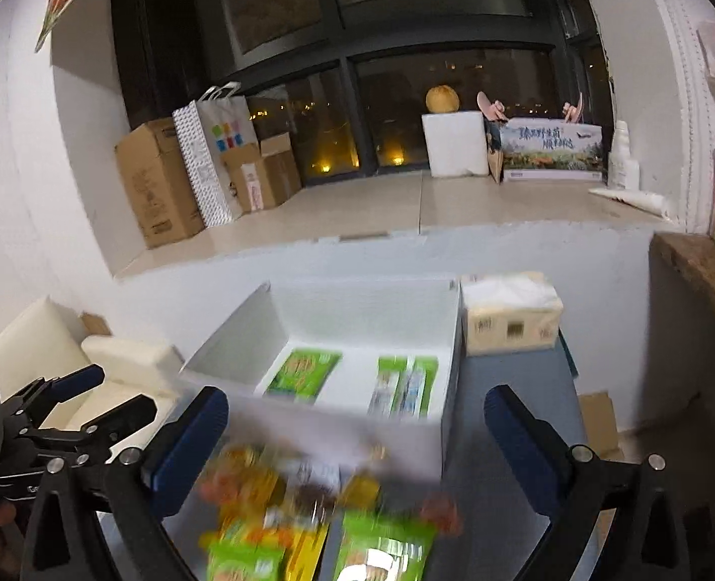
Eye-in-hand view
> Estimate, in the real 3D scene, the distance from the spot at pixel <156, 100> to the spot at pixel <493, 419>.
1409 millimeters
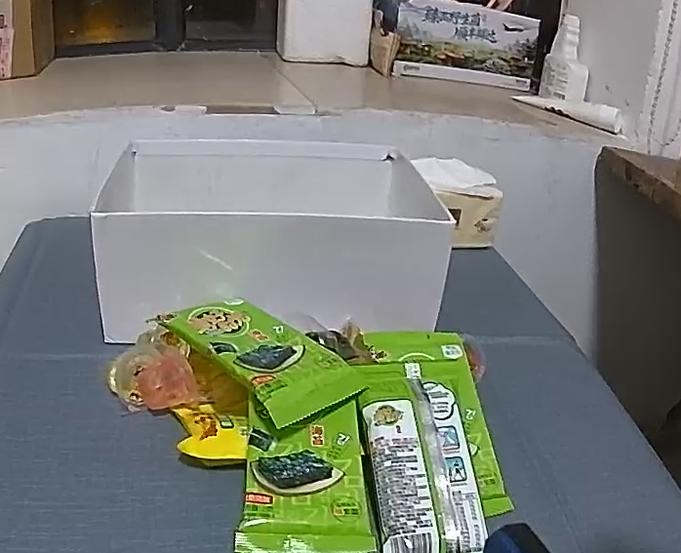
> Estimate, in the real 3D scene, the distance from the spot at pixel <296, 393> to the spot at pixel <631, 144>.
823 millimeters
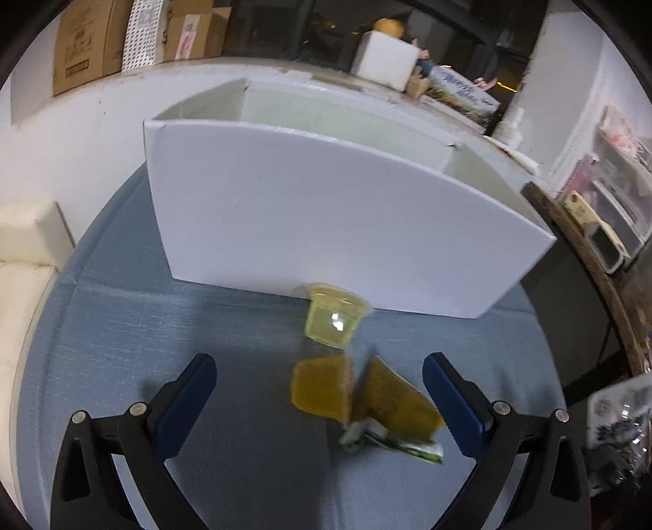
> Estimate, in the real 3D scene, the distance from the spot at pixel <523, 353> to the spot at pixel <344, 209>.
272 millimeters
